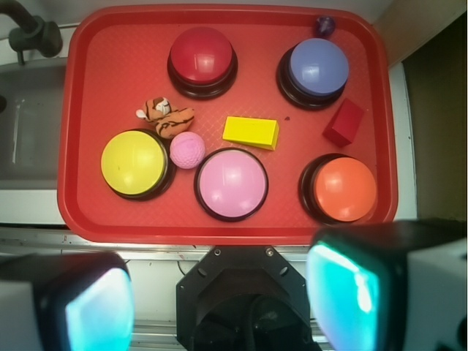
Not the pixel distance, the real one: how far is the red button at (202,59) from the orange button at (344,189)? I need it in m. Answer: That's roughly 0.216 meters.
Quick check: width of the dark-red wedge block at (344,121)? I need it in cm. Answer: Somewhere near 3.3 centimeters.
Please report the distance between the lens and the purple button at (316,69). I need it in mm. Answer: 271 millimeters.
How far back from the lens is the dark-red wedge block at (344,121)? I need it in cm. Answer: Close to 28.4 centimeters.
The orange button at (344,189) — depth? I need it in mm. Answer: 261 millimeters or so.
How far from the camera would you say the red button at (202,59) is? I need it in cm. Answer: Roughly 27.5 centimeters from the viewpoint.
